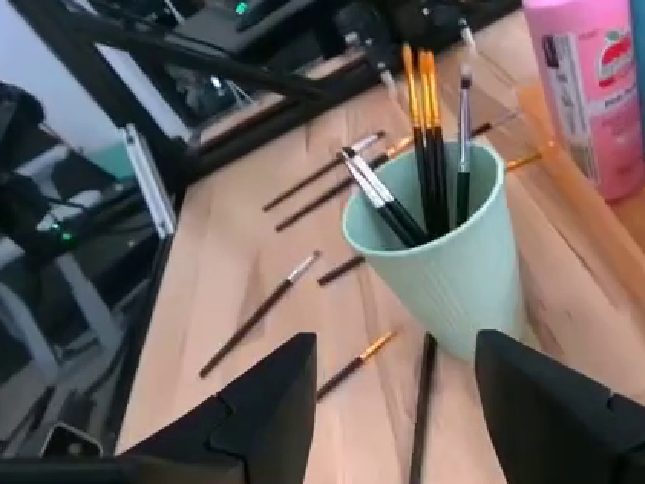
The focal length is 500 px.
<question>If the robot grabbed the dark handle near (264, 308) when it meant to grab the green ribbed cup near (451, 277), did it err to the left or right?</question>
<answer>left</answer>
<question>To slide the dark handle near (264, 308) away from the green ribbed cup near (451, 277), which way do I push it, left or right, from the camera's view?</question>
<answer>left</answer>
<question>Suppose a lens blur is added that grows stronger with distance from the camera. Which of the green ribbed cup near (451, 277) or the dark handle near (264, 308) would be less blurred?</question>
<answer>the green ribbed cup</answer>
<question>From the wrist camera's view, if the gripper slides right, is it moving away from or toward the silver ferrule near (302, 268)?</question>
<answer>away from</answer>
